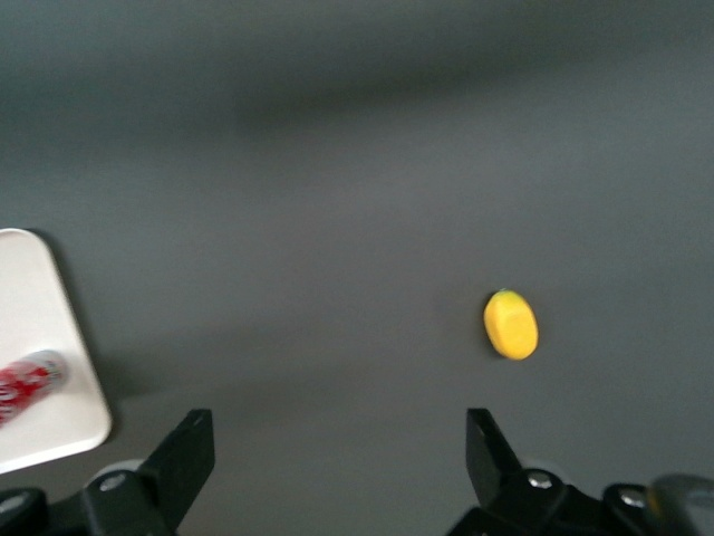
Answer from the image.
how long is the lemon
Answer in cm. Leave out the unit.
Answer: 8.3
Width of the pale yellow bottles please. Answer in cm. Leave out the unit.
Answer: Not in view.
